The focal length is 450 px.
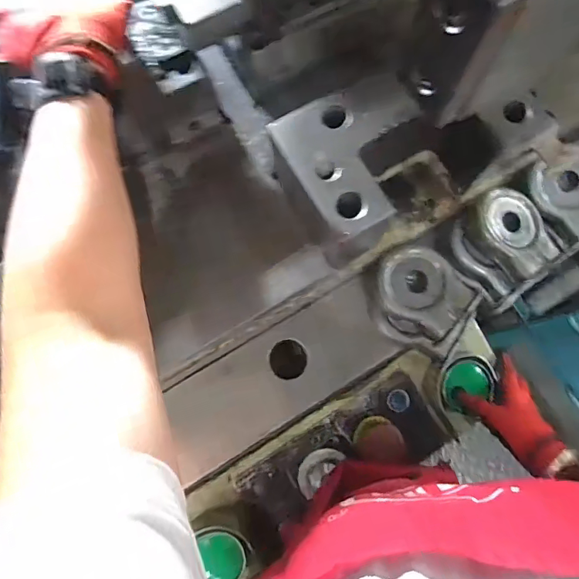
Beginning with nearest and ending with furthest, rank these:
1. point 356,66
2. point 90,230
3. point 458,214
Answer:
point 90,230, point 356,66, point 458,214

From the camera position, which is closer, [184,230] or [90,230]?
[90,230]

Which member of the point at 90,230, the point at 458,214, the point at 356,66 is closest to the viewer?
the point at 90,230

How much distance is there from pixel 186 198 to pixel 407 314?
295mm

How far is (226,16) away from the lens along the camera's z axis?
17.69 inches

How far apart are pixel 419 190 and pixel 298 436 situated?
362 millimetres

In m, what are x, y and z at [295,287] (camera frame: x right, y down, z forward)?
(0.008, -0.003, 0.493)

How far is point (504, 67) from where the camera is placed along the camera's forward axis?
23.2 centimetres

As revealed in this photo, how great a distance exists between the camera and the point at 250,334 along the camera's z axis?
569 millimetres

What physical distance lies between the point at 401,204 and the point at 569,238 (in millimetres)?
226

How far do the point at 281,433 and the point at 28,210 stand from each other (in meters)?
0.414

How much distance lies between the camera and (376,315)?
1.939 feet

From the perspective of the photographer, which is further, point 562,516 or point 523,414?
point 523,414

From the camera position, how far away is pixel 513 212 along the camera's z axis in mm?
560

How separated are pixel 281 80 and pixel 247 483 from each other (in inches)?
18.98

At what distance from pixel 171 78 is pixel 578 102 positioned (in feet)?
2.130

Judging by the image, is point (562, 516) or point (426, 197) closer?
point (562, 516)

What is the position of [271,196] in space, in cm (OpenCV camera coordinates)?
(-1.9, -10.5, 50.2)

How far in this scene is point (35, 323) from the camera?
24.4 cm

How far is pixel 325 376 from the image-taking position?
0.594m

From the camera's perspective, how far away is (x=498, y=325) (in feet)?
3.728

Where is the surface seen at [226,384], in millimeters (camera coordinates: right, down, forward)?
(-79, 119, 589)

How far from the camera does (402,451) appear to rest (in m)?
0.569
